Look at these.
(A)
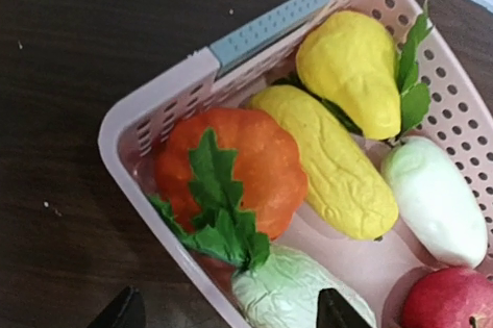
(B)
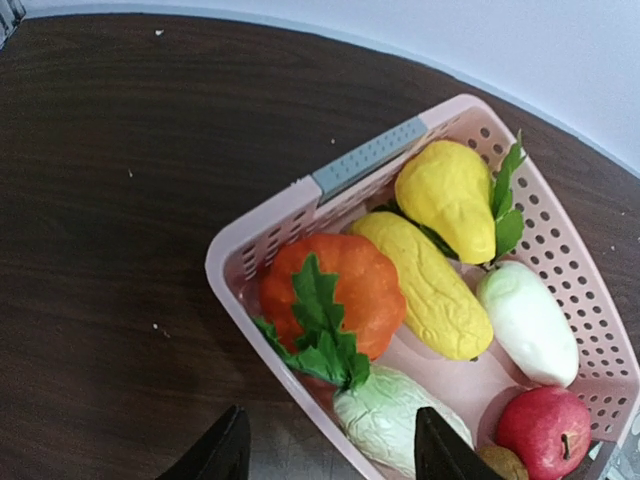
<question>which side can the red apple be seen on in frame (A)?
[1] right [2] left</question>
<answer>[1] right</answer>
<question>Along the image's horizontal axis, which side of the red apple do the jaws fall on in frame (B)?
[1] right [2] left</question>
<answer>[2] left</answer>
